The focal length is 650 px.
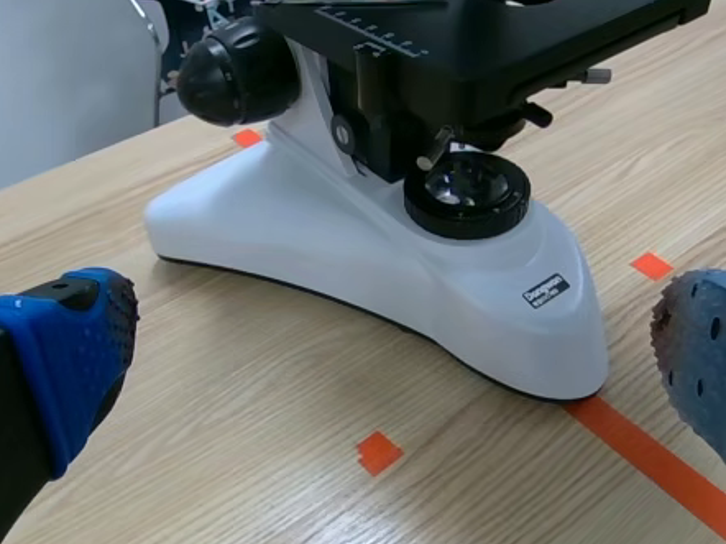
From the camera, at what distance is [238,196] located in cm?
39.3

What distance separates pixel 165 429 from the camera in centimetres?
33.7

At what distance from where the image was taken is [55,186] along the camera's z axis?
522mm

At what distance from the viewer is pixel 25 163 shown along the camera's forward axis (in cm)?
135.8

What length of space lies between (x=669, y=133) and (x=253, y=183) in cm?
33.3

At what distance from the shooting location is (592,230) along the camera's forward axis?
0.436 metres

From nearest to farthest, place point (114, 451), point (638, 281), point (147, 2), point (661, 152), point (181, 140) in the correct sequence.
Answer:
1. point (114, 451)
2. point (638, 281)
3. point (661, 152)
4. point (181, 140)
5. point (147, 2)

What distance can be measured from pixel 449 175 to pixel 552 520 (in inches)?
6.88

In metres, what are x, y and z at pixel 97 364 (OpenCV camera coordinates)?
(-0.043, 0.015, 0.102)

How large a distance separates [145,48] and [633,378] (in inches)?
55.10

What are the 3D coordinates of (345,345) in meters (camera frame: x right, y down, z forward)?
(-0.010, 0.043, 0.373)

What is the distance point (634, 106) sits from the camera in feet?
1.811

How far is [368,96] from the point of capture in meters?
0.236

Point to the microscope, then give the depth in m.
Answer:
[421,212], 0.324 m

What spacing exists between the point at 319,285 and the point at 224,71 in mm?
128

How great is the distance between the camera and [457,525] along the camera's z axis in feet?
0.945

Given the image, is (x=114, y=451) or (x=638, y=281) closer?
(x=114, y=451)

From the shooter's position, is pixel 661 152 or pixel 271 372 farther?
pixel 661 152
